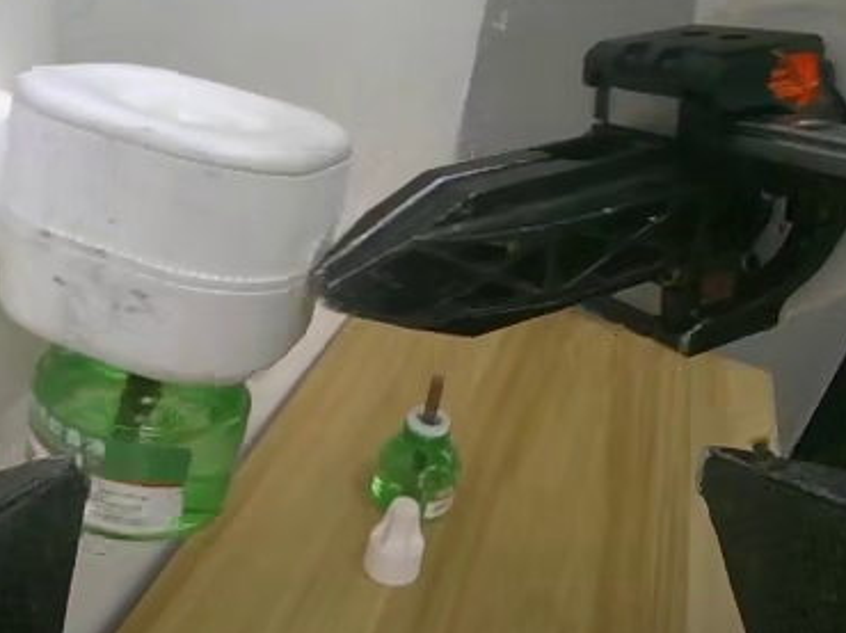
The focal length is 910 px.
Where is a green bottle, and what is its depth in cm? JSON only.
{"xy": [154, 442], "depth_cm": 16.5}
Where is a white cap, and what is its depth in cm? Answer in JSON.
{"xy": [398, 545], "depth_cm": 39.3}
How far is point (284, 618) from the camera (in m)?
0.384
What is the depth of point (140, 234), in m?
0.138
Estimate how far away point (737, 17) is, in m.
0.186
